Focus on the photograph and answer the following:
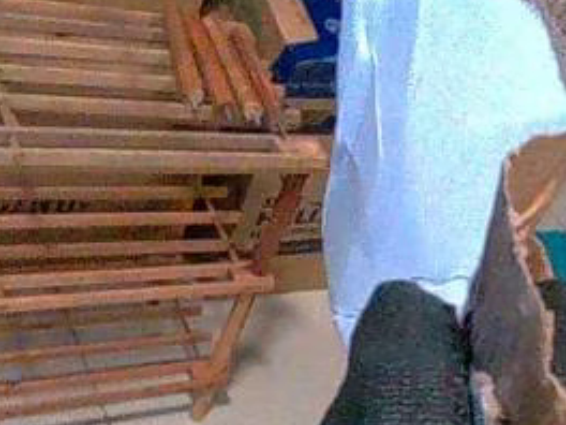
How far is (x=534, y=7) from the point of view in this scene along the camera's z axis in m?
0.102

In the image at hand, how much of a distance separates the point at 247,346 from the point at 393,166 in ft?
3.615

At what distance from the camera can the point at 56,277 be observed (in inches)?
35.43

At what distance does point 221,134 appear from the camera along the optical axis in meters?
0.859

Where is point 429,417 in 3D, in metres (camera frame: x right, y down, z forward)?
(0.012, 0.016, 0.068)

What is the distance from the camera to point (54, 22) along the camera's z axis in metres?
0.908

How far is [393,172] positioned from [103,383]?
95.8cm

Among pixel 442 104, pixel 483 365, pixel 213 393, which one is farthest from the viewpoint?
pixel 213 393

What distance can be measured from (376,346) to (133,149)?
0.760 metres

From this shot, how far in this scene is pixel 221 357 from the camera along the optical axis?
1038mm

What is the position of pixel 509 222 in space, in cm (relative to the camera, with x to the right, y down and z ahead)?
(2.2, 0.1, 8.3)

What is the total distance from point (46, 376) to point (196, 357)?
0.186 meters

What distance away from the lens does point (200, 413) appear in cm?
110.2

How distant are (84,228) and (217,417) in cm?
30.0

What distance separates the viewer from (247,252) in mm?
1051

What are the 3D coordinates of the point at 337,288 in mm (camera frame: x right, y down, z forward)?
(10, 14, 156)

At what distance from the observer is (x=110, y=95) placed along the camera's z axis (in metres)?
0.880

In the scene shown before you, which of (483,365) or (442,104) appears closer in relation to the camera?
(483,365)

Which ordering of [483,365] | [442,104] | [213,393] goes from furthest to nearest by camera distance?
1. [213,393]
2. [442,104]
3. [483,365]

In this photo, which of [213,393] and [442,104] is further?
[213,393]

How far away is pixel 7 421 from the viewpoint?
1.044 meters

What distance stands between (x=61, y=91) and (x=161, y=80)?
0.097 m
